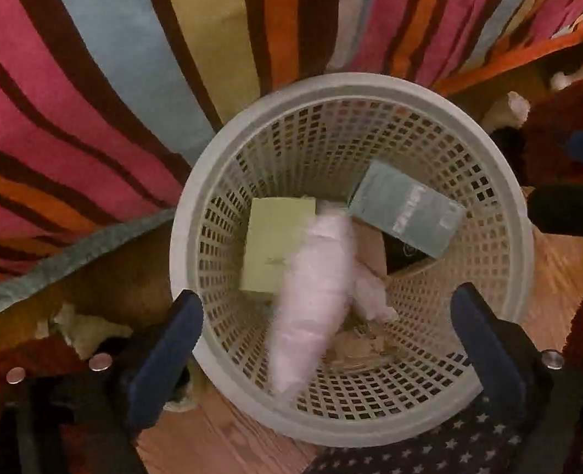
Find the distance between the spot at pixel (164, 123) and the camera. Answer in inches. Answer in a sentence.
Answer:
Relative to the camera, the spot at pixel (164, 123) sits at a depth of 6.7 in.
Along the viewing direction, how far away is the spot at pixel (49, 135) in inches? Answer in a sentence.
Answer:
The camera sees the spot at pixel (49, 135) at a depth of 5.0 in.
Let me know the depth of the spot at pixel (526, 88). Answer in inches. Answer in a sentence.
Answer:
From the viewpoint of this photo, the spot at pixel (526, 88) is 18.0 in away.
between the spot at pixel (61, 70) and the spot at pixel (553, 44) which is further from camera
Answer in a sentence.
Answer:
Of the spot at pixel (61, 70) and the spot at pixel (553, 44), the one sitting further away is the spot at pixel (553, 44).
